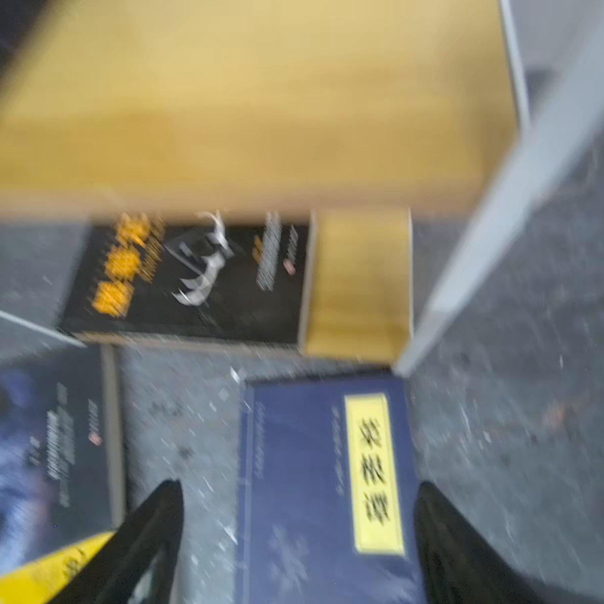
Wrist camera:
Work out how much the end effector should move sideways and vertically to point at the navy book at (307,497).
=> 9 millimeters right; 136 millimeters down
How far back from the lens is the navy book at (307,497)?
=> Roughly 240 millimeters
